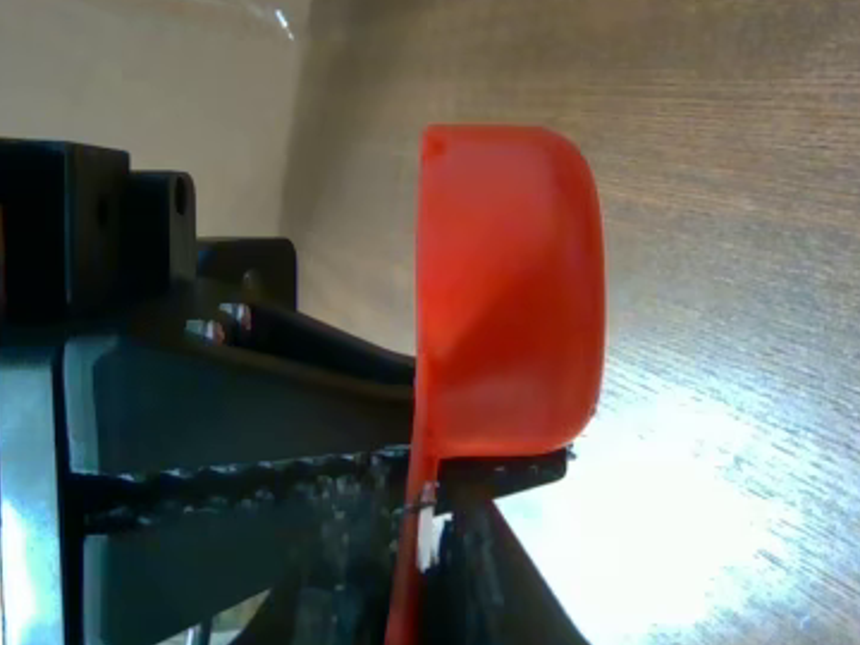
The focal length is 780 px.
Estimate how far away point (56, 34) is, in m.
0.698
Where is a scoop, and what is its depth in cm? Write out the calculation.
Location: (510, 220)
Edges: (417, 395), (593, 409)
Apparent size = sqrt((593 - 417)^2 + (409 - 395)^2) = 177 px
Actual size ≈ 2.6 cm
Depth = focal length * actual size / apparent size = 780 * 2.6 / 177 = 11.5 cm
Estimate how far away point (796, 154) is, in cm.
23.7
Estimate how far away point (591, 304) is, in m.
0.109
